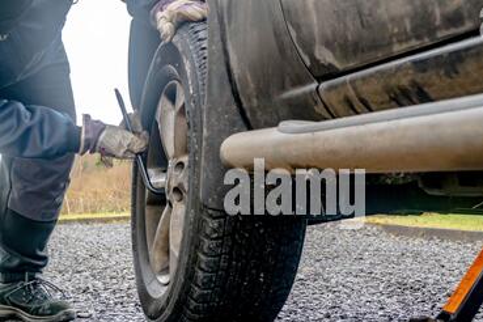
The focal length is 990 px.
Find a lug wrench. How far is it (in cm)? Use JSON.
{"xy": [139, 156], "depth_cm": 258.0}
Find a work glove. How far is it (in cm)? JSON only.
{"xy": [113, 139], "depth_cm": 255.0}
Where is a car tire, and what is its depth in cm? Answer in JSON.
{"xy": [198, 234], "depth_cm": 208.8}
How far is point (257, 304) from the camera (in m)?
2.267
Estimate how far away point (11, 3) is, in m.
2.449
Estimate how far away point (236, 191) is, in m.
2.046
